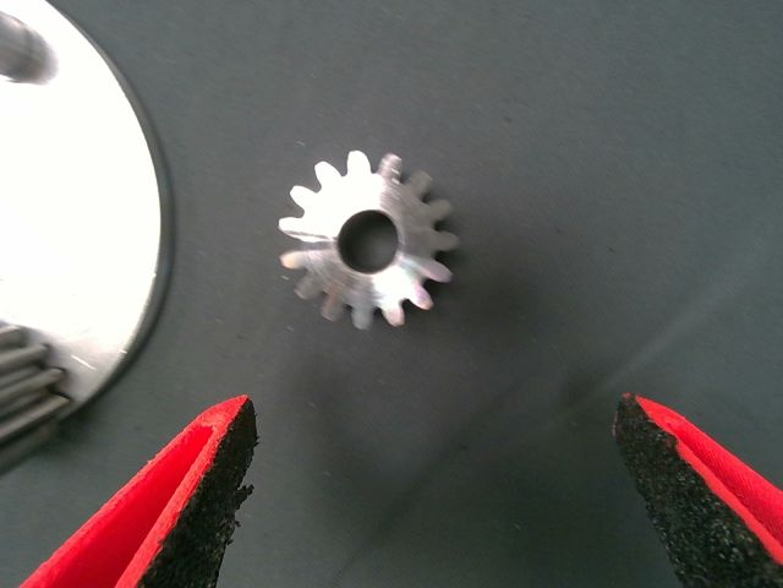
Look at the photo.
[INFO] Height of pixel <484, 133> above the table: 0.0 cm
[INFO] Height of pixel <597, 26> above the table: 0.0 cm
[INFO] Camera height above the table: 13.6 cm
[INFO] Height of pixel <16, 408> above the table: 2.0 cm
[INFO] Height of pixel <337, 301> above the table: 2.4 cm
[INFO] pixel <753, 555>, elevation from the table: 7.9 cm
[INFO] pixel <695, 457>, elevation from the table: 6.5 cm
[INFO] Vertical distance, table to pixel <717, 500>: 7.4 cm
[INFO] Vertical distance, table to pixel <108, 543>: 7.8 cm
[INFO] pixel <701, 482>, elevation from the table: 7.0 cm
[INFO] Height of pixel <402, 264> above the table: 2.4 cm
